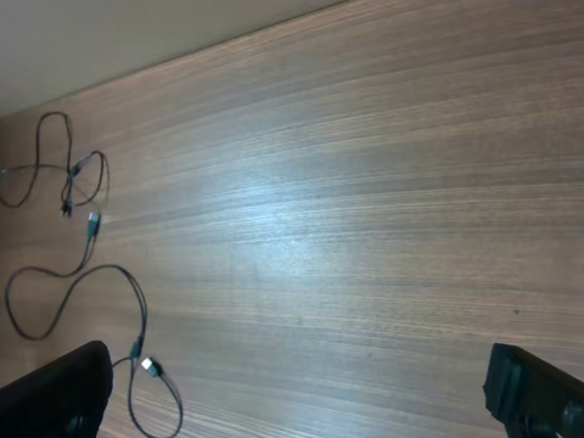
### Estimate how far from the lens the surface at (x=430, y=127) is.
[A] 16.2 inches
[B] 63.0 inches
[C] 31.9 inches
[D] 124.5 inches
[A] 16.2 inches

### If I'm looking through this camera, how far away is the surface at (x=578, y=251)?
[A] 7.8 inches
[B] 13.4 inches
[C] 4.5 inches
[B] 13.4 inches

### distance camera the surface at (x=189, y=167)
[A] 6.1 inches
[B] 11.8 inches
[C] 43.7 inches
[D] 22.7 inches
[D] 22.7 inches

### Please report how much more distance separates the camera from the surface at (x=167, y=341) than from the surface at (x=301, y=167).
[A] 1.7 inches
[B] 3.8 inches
[B] 3.8 inches

